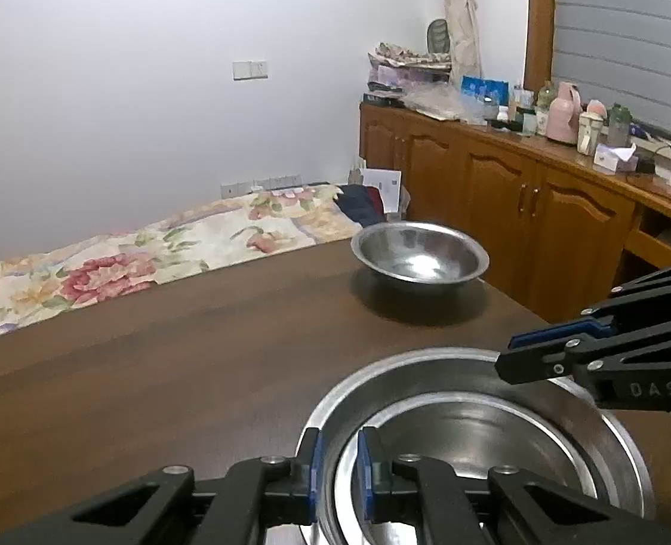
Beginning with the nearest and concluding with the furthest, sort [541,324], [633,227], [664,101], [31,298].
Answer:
[541,324], [31,298], [633,227], [664,101]

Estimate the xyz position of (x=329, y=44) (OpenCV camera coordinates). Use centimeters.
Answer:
(-3.4, -115.1, 202.9)

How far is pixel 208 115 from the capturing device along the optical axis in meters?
1.936

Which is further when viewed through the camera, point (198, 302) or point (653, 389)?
point (198, 302)

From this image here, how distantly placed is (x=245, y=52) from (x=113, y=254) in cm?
123.9

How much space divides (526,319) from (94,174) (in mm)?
1955

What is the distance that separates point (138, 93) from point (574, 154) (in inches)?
69.23

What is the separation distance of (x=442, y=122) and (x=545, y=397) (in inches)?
66.82

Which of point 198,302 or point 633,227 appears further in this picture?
point 633,227

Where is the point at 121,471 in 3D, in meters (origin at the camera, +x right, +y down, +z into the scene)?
(-0.134, 0.118, 0.233)

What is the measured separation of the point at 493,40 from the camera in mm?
1810

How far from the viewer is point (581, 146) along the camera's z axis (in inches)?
52.84

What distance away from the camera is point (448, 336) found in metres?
0.362

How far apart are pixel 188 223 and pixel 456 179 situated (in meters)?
1.037

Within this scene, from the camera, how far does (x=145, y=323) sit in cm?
37.3

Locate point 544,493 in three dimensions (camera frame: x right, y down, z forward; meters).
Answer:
(0.045, 0.046, 0.080)

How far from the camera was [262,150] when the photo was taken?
2129 mm

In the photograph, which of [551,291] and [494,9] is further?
[494,9]

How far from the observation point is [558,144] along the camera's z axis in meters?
1.474

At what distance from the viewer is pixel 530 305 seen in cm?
146.4

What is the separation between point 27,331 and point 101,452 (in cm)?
19.8

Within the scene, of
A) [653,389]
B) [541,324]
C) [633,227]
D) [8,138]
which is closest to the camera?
[653,389]

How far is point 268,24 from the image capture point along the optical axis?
185.9 centimetres
